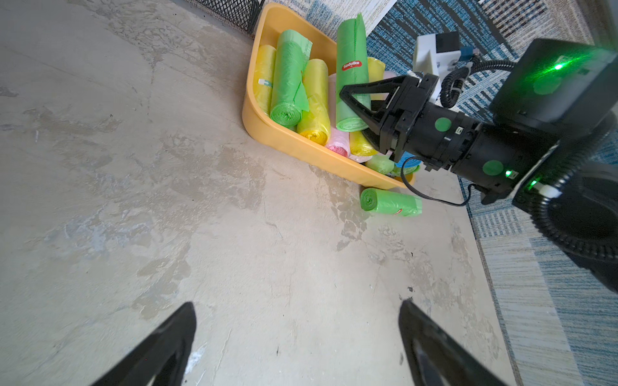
Prompt: In 3D, how far are the fingertips from the storage box @ (300, 143), in inches?
Response: Something like 9.0 inches.

